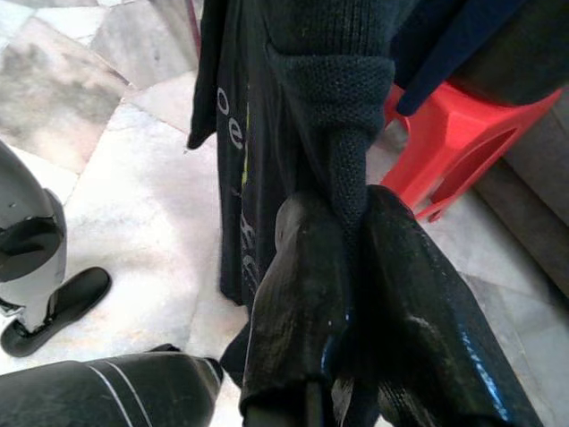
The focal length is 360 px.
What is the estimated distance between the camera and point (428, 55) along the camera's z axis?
0.408 meters

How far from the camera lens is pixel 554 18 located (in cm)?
35.2

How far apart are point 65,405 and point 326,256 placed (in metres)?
0.185

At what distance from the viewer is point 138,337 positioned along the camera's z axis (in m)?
0.640

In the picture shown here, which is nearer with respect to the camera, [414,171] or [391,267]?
[391,267]

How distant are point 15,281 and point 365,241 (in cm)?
42.1

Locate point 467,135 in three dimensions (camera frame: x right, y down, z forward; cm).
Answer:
(23.4, -10.0, 46.4)

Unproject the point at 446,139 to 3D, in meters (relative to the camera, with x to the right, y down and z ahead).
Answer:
(0.211, -0.096, 0.472)

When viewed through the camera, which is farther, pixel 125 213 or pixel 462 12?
pixel 125 213

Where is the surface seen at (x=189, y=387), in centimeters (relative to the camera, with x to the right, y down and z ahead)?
(-7.3, 13.2, 27.8)

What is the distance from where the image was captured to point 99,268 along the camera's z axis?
0.650 metres

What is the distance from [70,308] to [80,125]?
410 millimetres

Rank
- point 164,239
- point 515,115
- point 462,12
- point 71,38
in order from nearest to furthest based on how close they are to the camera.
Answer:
point 462,12 → point 515,115 → point 164,239 → point 71,38

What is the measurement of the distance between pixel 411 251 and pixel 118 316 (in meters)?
0.691

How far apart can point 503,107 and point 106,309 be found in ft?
2.290

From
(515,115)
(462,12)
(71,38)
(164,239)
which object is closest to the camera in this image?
(462,12)

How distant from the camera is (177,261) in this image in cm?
70.4

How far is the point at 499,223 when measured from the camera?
913 millimetres

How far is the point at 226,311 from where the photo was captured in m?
0.678

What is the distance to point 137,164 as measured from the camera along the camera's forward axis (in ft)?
2.561

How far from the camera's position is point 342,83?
6.6cm

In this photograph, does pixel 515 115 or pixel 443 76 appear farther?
pixel 515 115

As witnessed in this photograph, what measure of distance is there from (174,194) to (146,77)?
0.336 m
